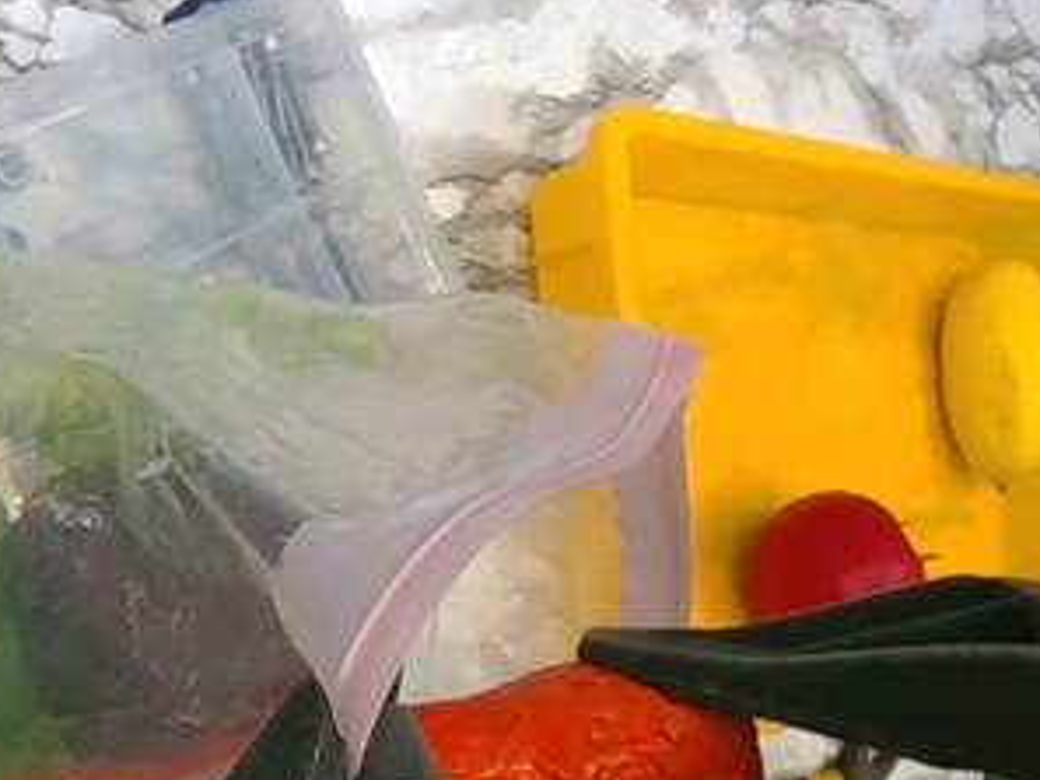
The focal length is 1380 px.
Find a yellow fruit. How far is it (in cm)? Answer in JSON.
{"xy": [999, 355], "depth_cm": 70.7}
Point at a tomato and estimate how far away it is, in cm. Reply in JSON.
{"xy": [835, 547], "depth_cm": 58.5}
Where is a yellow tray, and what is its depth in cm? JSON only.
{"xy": [810, 257], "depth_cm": 67.6}
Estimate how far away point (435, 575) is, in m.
0.150
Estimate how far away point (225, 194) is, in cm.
47.1
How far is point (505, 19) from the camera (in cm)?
56.6
